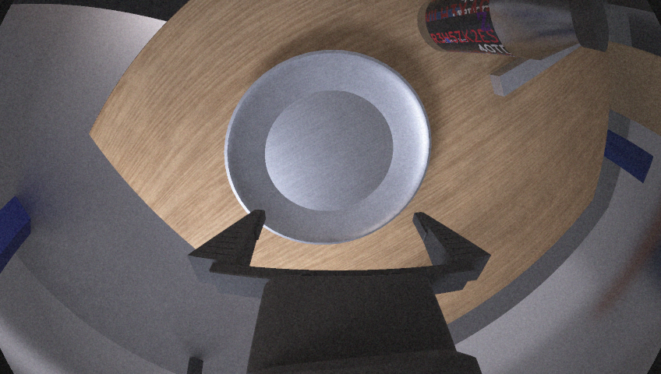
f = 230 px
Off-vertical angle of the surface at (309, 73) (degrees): 65 degrees
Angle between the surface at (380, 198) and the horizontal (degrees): 22 degrees
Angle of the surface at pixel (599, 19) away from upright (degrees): 90 degrees
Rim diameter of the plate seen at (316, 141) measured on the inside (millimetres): 190 mm
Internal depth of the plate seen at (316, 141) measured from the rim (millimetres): 17 mm
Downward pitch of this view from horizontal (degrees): 59 degrees
